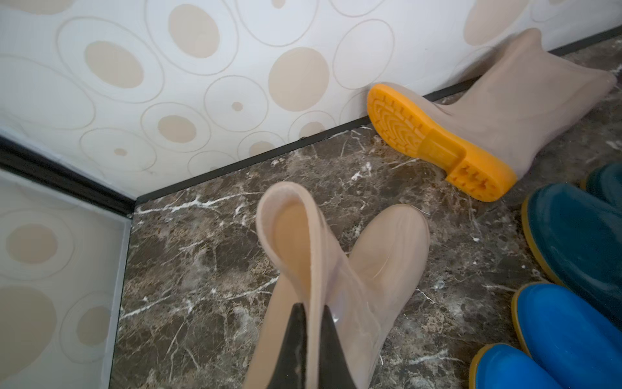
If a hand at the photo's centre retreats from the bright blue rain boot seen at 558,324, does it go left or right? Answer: Left.
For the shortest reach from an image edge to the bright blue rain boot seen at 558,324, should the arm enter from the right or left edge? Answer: Right.
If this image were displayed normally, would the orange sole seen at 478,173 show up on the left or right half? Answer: Right.
